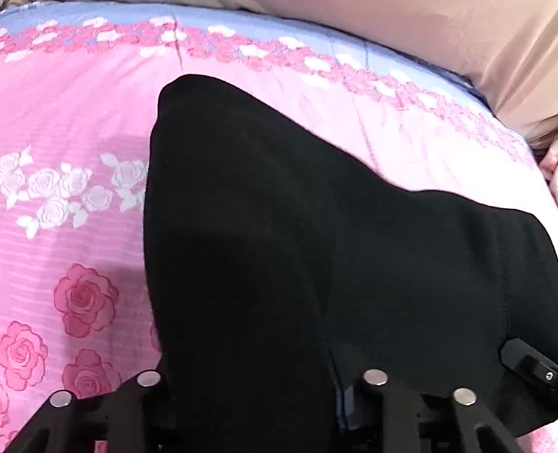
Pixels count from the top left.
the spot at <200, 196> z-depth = 0.12 m
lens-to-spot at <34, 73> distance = 0.22 m
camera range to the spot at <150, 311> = 0.14 m
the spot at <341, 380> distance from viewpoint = 0.09 m
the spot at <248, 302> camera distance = 0.10 m
